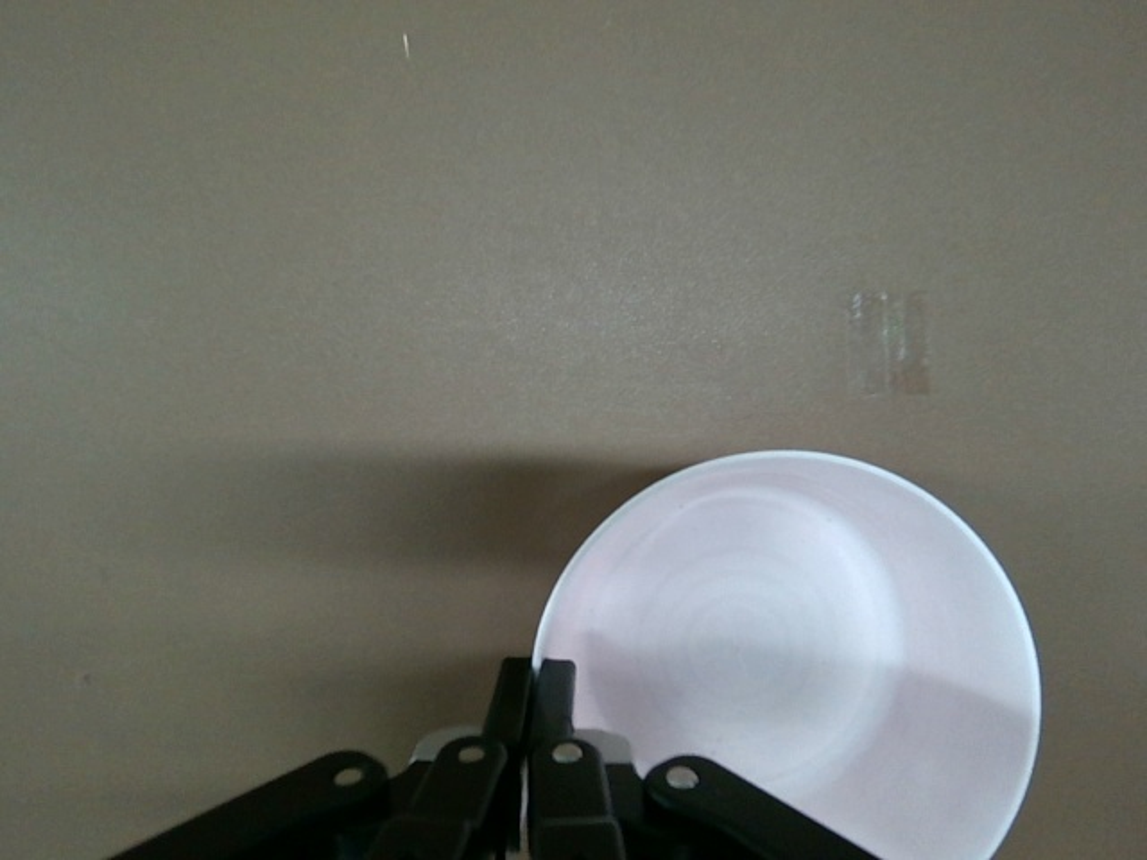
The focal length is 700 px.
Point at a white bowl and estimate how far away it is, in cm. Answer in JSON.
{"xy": [785, 617], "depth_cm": 19.7}
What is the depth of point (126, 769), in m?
0.205
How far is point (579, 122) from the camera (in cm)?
19.3
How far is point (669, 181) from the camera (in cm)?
19.3
